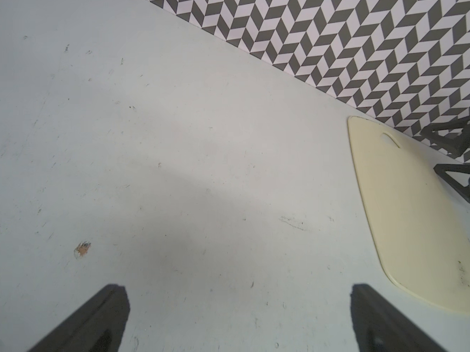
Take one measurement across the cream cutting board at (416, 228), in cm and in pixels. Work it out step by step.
Real size ~ 32.3 cm
Edge pixels: (376, 124), (448, 310)
Apparent size = sqrt((448 - 376)**2 + (310 - 124)**2) = 199 px
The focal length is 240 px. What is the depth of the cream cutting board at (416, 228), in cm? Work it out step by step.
Distance = focal length * real size / apparent size = 240 * 32.3 / 199 = 39.0 cm
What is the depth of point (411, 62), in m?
0.432
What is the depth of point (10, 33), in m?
0.284
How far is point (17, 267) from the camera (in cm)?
16.6
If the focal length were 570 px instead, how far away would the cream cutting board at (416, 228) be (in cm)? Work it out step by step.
Distance = focal length * real size / apparent size = 570 * 32.3 / 199 = 92.5 cm
